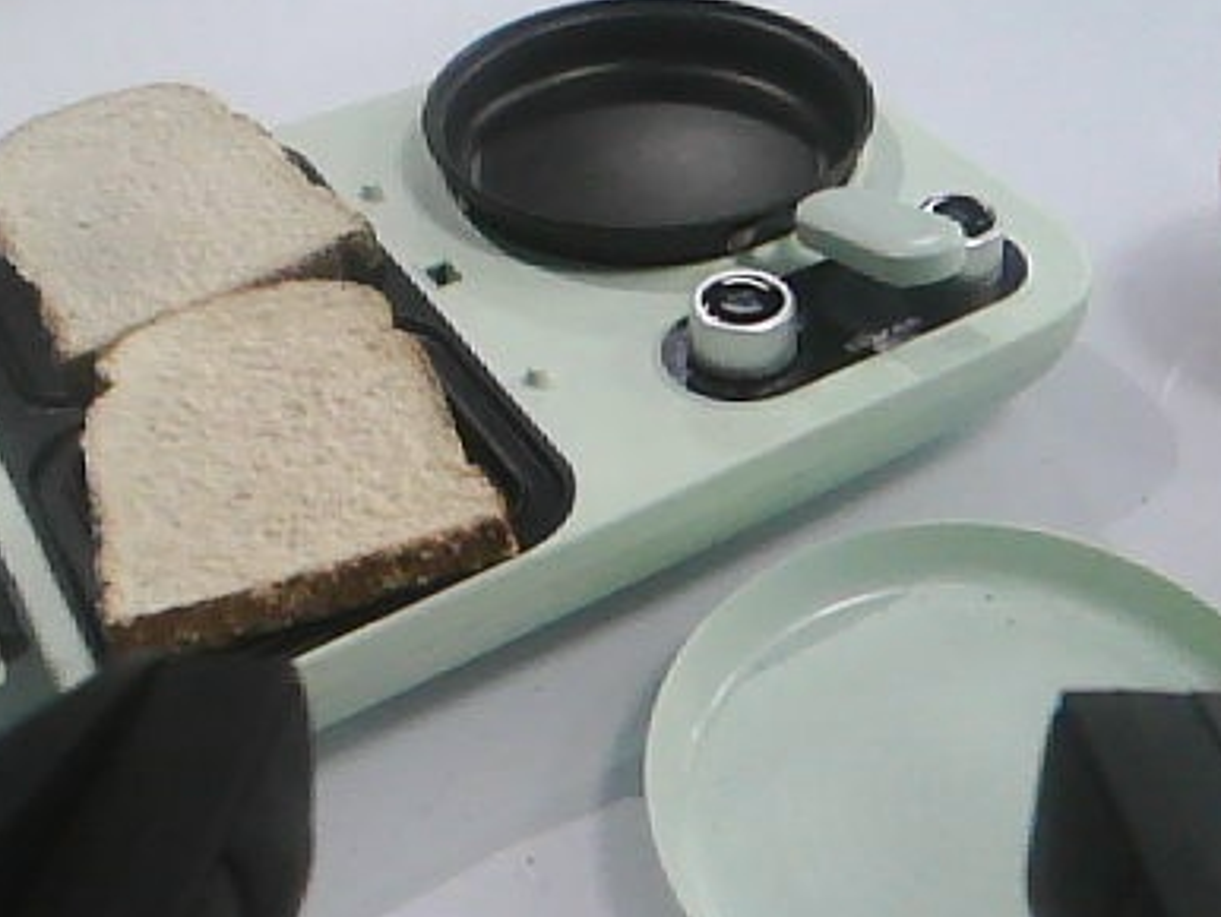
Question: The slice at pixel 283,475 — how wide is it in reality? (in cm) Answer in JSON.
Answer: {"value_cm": 10.0}

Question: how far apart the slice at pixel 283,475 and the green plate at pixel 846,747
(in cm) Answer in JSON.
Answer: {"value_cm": 17.7}

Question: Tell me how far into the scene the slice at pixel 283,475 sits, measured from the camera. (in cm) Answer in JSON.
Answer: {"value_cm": 43.7}

